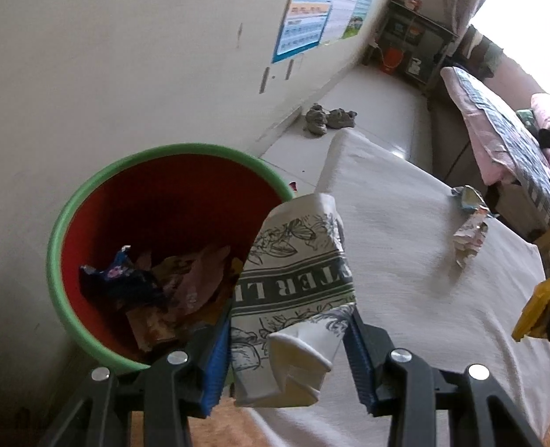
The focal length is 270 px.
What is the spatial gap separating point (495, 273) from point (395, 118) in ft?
4.87

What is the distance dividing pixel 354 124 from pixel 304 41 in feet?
1.93

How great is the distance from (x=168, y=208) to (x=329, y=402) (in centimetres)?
29.3

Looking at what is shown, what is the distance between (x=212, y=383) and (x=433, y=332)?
0.27 meters

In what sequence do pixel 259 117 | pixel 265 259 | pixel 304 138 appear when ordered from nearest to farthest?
pixel 265 259
pixel 259 117
pixel 304 138

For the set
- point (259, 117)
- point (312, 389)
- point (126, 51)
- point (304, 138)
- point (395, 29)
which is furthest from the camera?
point (395, 29)

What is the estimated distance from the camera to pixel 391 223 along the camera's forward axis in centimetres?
32.3

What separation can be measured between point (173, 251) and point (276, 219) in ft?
1.04

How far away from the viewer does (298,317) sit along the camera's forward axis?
0.10 metres

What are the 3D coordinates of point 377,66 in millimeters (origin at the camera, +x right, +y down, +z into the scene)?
(947, -1513, 2130)

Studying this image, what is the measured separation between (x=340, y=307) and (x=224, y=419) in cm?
11.7

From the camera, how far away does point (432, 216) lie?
1.158 ft

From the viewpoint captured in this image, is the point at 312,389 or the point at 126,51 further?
the point at 126,51

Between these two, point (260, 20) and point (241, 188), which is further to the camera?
point (260, 20)

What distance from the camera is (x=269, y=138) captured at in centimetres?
102.1

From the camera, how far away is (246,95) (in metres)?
0.66

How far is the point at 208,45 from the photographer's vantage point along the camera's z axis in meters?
0.41

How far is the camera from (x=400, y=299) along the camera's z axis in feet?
0.86

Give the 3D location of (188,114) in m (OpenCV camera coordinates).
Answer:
(-0.172, -0.215, 0.484)

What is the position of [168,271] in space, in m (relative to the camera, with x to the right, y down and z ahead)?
(-0.151, 0.066, 0.354)

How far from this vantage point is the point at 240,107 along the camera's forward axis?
0.68 metres

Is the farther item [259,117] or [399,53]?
[399,53]

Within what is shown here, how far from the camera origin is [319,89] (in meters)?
1.30
